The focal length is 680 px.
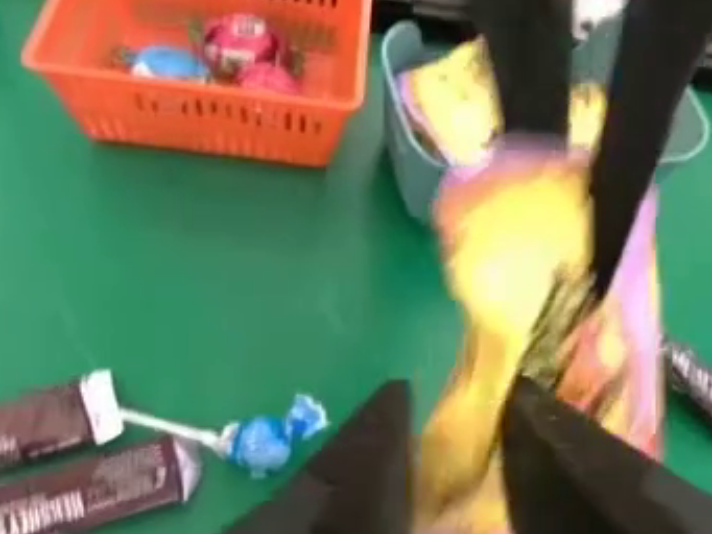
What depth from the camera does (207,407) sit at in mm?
288

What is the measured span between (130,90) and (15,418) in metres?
0.154

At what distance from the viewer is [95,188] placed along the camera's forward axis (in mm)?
347

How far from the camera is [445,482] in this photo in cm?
10.3

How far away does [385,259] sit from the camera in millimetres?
340

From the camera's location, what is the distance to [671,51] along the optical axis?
4.22 inches

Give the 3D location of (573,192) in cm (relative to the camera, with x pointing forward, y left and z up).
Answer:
(11.5, -3.7, 1.2)

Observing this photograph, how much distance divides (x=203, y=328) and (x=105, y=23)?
0.633 feet

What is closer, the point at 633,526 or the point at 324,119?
the point at 633,526

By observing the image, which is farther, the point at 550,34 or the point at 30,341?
the point at 30,341

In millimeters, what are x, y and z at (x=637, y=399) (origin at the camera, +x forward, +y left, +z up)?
(130, -55, -26)

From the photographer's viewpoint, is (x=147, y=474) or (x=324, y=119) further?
(x=324, y=119)

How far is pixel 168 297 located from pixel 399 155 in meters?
0.132

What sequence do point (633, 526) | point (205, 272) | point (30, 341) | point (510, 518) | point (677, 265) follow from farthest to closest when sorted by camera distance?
point (677, 265), point (205, 272), point (30, 341), point (510, 518), point (633, 526)

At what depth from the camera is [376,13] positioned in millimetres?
437

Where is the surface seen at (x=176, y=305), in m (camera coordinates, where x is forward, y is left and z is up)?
(0.314, 0.082, -0.018)

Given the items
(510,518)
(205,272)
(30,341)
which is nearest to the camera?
(510,518)

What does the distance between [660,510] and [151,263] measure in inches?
11.50

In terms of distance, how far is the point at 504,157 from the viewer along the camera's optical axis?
11.5cm

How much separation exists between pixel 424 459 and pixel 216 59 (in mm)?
334

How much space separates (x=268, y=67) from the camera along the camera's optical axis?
15.02 inches

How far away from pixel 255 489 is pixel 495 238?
0.654ft

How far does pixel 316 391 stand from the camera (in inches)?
11.69
